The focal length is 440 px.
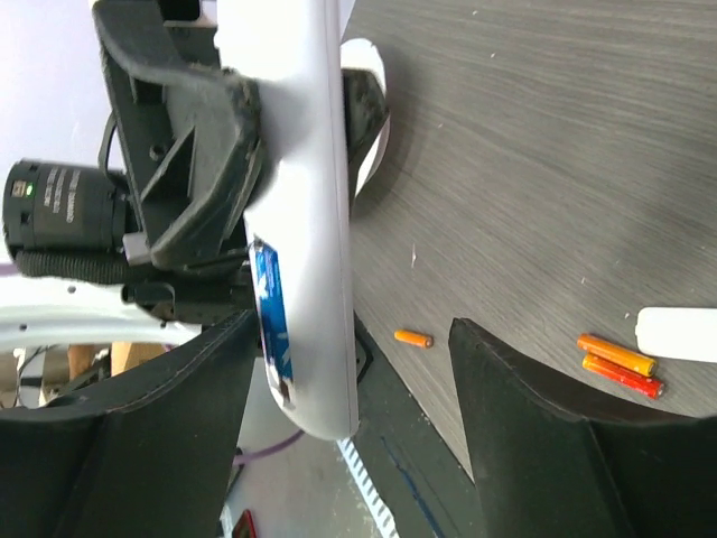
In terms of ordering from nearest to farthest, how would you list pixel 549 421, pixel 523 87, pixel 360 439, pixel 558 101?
pixel 549 421, pixel 558 101, pixel 523 87, pixel 360 439

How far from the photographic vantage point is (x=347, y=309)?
122 mm

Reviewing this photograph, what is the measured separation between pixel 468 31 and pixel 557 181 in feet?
0.581

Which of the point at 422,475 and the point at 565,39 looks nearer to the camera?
the point at 565,39

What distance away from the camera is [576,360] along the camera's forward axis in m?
0.280

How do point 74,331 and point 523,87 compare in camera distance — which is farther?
point 74,331

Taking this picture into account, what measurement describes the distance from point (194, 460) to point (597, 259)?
26.5cm

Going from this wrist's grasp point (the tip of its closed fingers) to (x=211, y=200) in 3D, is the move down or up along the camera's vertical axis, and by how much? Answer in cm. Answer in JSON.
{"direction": "up", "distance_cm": 3.5}

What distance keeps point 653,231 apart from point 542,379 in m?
0.215

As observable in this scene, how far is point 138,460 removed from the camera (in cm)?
6.9

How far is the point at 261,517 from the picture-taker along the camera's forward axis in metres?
0.613

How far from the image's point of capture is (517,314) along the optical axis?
319 mm

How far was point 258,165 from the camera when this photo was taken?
99mm

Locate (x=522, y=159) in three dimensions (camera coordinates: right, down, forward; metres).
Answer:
(0.123, -0.082, 0.330)

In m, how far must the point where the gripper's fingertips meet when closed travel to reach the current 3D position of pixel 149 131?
0.098

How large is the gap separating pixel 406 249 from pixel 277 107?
0.336m

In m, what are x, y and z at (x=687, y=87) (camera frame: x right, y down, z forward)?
(0.185, -0.102, 0.246)

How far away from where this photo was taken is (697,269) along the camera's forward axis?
233 mm

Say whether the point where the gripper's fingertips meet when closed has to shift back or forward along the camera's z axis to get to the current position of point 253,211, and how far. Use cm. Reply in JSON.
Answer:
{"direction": "back", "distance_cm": 3.2}

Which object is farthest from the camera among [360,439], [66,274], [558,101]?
[360,439]

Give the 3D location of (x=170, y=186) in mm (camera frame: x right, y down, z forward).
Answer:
(-61, -27, 142)

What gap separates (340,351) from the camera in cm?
12.5

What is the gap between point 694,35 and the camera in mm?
246

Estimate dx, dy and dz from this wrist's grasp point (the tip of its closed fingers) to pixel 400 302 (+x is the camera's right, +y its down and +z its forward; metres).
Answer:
(0.042, 0.015, 0.278)

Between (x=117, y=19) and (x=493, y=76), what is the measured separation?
29.5 cm

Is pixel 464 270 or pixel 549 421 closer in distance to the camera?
pixel 549 421

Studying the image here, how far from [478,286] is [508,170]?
93 mm
